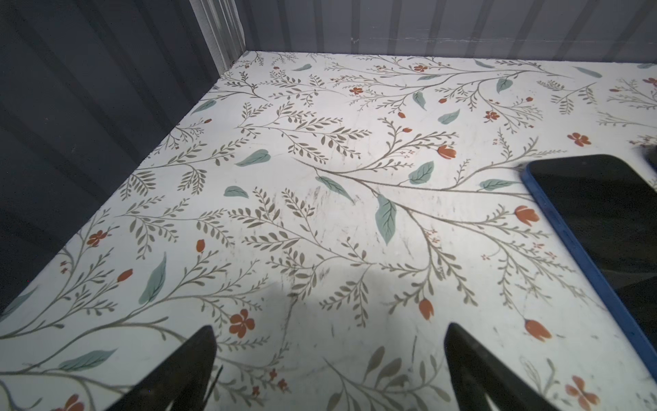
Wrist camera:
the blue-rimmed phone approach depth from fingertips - 0.076 metres.
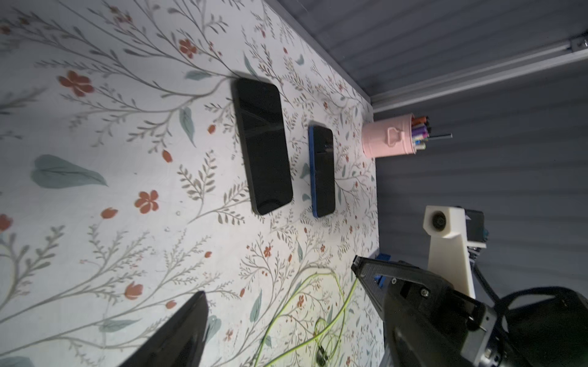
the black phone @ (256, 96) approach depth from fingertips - 0.199 metres.
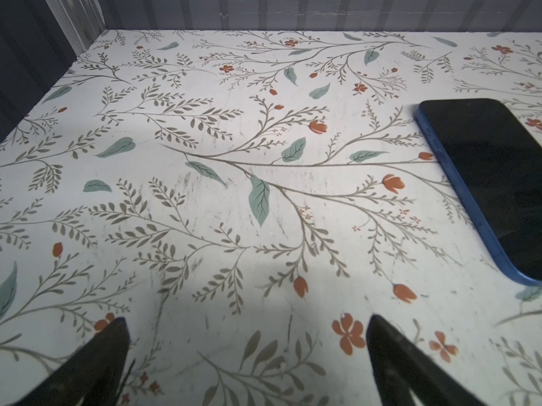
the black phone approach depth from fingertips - 0.072 metres.
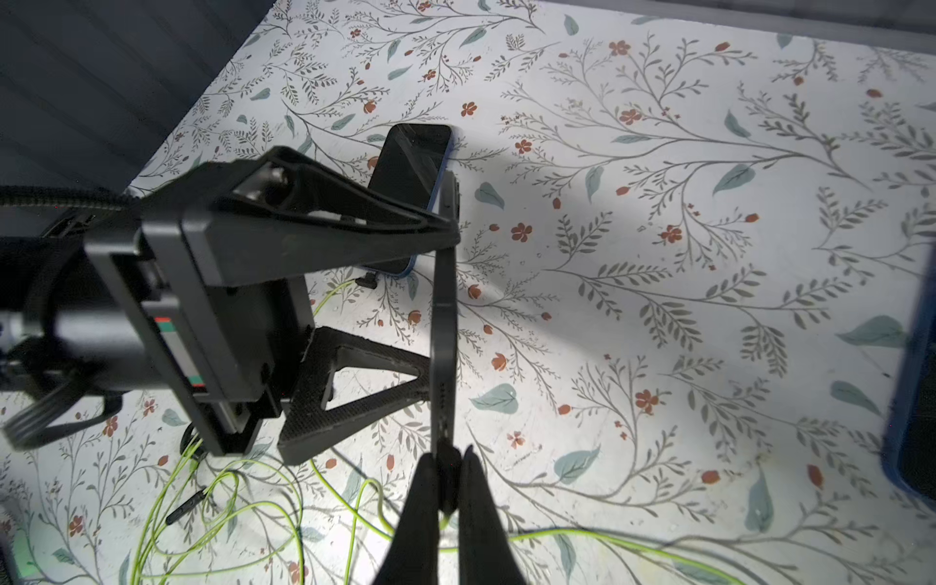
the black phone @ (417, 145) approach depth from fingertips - 0.275 metres.
